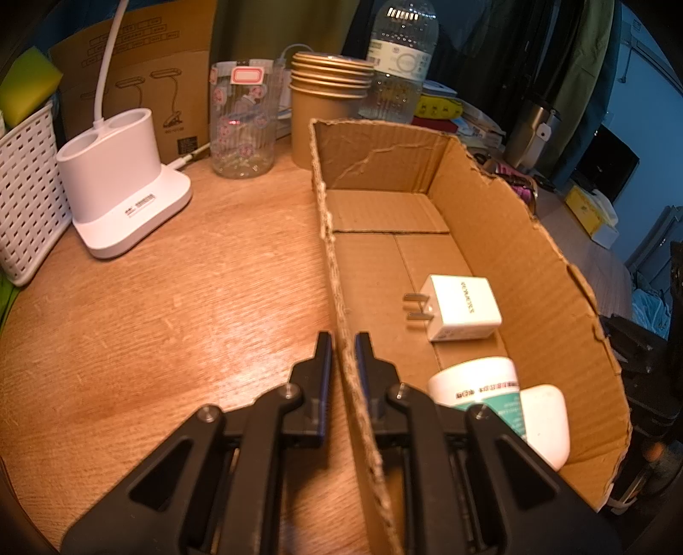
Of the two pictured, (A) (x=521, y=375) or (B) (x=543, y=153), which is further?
(B) (x=543, y=153)

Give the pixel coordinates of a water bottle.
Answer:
[401,60]

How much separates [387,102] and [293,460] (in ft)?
0.927

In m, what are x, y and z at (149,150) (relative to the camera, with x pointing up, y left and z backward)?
(0.103, 0.155, -0.154)

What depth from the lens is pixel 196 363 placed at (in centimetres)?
11.1

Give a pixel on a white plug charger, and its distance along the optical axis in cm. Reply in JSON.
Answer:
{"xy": [462, 308], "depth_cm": 13.2}

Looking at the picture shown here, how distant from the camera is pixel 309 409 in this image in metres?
0.074

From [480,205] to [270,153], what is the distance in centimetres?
18.0

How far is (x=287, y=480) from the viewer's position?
0.288 feet

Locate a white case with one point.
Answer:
(546, 419)

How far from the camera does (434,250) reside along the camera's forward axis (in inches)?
7.43

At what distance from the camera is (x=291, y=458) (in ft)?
0.313

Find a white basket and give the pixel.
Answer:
[26,192]

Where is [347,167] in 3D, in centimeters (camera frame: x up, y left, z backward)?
(9.0, -0.8, -20.2)

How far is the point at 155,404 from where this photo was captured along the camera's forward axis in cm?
9.2

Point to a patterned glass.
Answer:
(241, 124)

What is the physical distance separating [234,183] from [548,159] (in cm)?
116.7

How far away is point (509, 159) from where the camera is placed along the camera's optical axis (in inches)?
15.95

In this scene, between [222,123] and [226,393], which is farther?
[222,123]

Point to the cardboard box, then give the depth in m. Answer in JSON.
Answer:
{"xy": [529, 265], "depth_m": 0.129}

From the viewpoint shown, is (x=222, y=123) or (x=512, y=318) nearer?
(x=512, y=318)

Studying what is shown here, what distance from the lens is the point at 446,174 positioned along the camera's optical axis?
20.2cm

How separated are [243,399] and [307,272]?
0.277 ft
